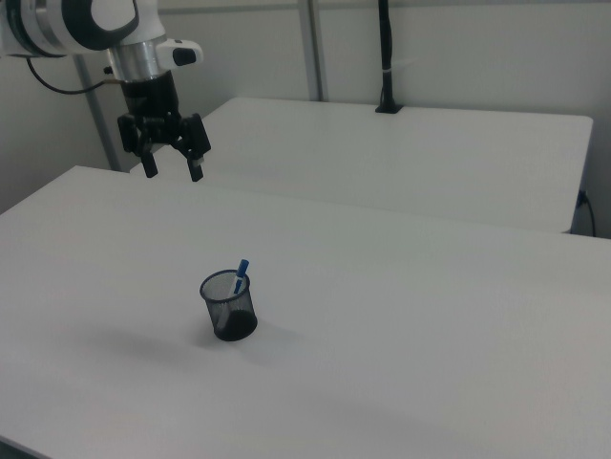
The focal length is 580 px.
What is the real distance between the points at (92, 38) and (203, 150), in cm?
22.7
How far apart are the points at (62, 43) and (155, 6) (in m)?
0.148
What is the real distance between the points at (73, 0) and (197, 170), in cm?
29.6
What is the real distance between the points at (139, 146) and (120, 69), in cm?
14.1
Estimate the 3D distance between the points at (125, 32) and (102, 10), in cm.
4.7
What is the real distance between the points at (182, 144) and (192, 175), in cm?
5.0
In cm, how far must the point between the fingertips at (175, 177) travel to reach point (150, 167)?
4.7
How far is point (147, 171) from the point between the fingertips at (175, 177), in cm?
4.7
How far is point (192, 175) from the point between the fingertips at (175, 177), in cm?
4.8
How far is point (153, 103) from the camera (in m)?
0.835
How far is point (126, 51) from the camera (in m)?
0.790
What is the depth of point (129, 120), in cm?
90.4
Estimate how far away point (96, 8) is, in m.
0.696
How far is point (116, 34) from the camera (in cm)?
73.2
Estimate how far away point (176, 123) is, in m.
0.860
